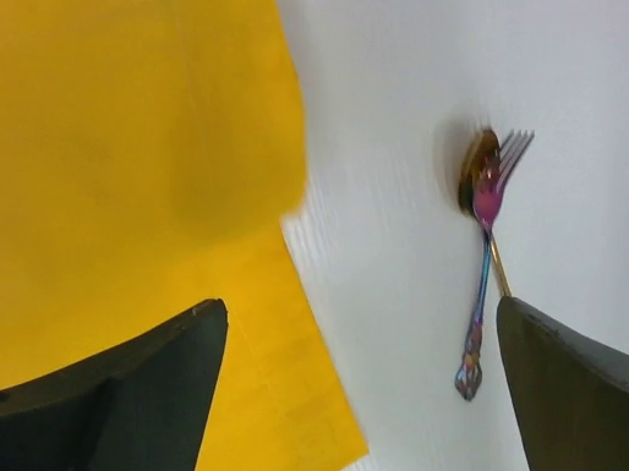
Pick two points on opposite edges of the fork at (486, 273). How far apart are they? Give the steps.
Real size: about 19.9 cm
Endpoints: (467, 400), (507, 136)
Apparent size = sqrt((507 - 467)^2 + (400 - 136)^2) = 267 px
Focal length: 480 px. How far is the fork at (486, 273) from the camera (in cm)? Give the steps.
Depth = focal length * real size / apparent size = 480 * 19.9 / 267 = 35.8 cm
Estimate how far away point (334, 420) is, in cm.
31.3
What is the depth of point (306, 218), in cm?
27.8
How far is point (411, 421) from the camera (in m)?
0.34
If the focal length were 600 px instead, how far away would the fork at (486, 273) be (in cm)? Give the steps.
Depth = focal length * real size / apparent size = 600 * 19.9 / 267 = 44.7 cm
